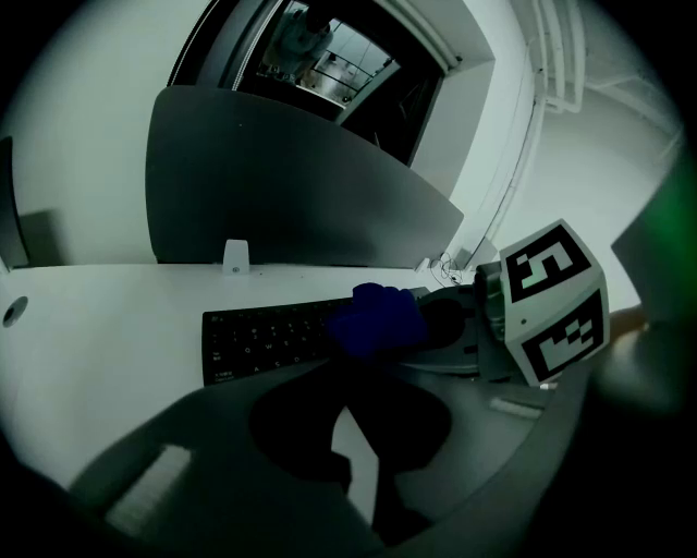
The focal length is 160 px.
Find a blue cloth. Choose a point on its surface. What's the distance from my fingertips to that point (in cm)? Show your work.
Where the fingertips would meet: pixel (356, 351), depth ≈ 11.0 cm
Blue cloth: pixel (383, 318), depth ≈ 13.1 cm
Ahead = object depth - fingertip depth = 13.1 - 11.0 = 2.1 cm
Right of the fingertips ≈ 2.4 cm
Down from the fingertips ≈ -1.8 cm
Total distance = sqrt(ahead^2 + right^2 + down^2) = sqrt(2.1^2 + 2.4^2 + (-1.8)^2) = 3.7 cm
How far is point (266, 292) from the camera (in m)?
0.239
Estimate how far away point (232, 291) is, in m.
0.213
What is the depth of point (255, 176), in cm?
18.2
